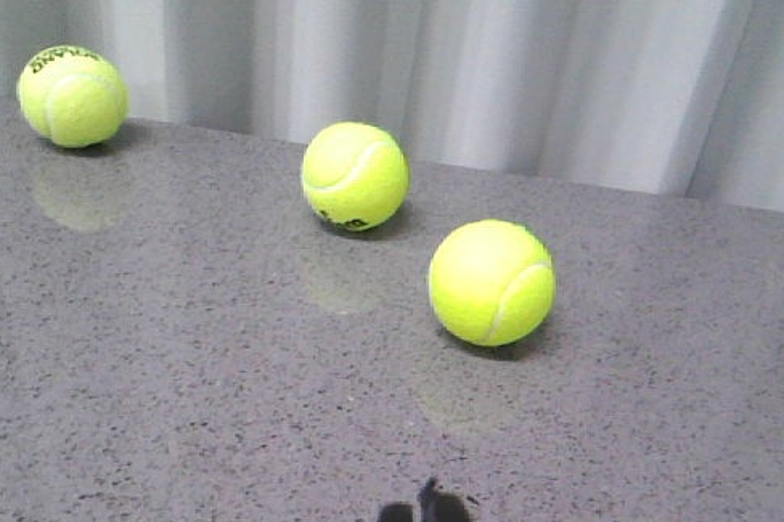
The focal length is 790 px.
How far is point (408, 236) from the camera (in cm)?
51.7
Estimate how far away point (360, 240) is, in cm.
50.6
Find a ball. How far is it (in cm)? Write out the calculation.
Pixel: (71, 93)
Endpoints: (47, 136), (98, 55)
Apparent size = sqrt((98 - 47)**2 + (136 - 55)**2) = 96 px
Actual size ~ 6.4 cm
Distance = focal length * actual size / apparent size = 790 * 6.4 / 96 = 52.7 cm
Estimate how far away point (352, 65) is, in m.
0.599
